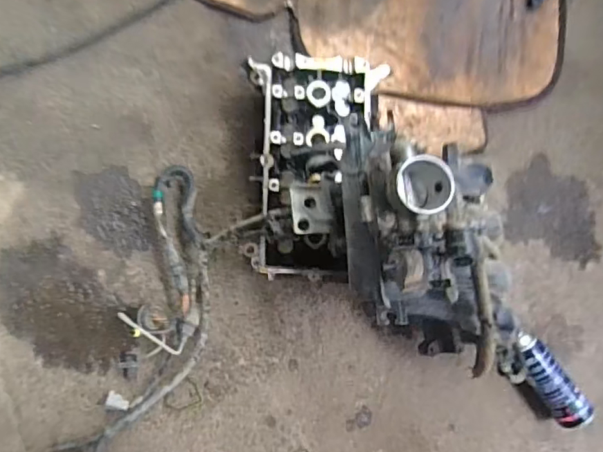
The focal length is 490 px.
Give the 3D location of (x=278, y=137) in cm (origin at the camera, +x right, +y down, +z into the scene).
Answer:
(-3.9, -13.7, 75.2)

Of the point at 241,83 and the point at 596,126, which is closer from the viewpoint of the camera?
the point at 241,83

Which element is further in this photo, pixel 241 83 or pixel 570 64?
pixel 570 64

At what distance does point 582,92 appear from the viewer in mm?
989

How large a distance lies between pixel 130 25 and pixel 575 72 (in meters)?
0.845

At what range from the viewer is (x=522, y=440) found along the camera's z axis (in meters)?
0.904

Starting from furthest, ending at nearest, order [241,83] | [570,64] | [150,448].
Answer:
[570,64]
[241,83]
[150,448]

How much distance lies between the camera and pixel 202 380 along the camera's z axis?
823mm

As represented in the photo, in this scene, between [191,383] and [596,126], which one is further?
[596,126]

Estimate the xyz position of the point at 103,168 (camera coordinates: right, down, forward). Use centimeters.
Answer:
(-35.3, -10.3, 82.7)

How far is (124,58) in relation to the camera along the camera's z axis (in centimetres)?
84.4

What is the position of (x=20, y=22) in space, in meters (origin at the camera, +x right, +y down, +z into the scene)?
(-0.514, -0.373, 0.818)

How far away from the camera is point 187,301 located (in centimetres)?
76.7

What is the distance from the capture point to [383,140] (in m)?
0.521

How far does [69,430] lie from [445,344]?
615mm

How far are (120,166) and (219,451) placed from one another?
51.1cm

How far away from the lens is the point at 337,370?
85.3 centimetres

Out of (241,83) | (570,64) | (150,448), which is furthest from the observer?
(570,64)

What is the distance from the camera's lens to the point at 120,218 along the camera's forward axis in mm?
824

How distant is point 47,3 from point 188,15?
10.33 inches

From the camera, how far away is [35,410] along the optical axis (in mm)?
777

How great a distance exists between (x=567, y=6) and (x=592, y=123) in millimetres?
234

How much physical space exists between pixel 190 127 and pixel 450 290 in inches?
20.10
